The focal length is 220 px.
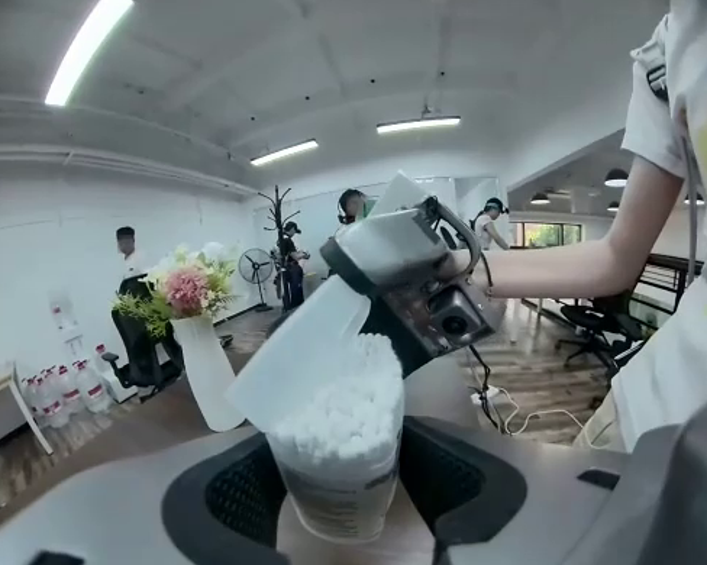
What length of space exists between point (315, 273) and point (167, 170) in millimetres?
3208

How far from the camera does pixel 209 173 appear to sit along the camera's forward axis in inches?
138.74

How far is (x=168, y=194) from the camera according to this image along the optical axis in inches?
111.25

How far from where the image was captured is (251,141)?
3779mm

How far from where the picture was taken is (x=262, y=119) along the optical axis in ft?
10.866

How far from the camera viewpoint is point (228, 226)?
415.5cm

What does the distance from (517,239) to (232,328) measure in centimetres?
565.5

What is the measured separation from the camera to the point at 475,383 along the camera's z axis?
1458 millimetres

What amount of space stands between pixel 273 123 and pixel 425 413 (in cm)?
452.5

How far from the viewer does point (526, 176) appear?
358.9 centimetres

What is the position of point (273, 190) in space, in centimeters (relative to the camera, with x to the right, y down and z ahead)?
(-174.4, -207.7, 458.0)

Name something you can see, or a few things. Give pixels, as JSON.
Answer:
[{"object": "clear cotton swab container", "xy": [335, 461]}]

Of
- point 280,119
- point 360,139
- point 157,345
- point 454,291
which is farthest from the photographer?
point 360,139

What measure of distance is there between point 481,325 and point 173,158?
14.745 feet

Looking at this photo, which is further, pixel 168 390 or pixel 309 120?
pixel 309 120

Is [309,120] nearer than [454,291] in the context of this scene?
No

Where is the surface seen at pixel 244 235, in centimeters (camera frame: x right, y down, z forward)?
(-244.4, -111.6, 462.3)

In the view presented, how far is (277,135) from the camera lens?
3816mm
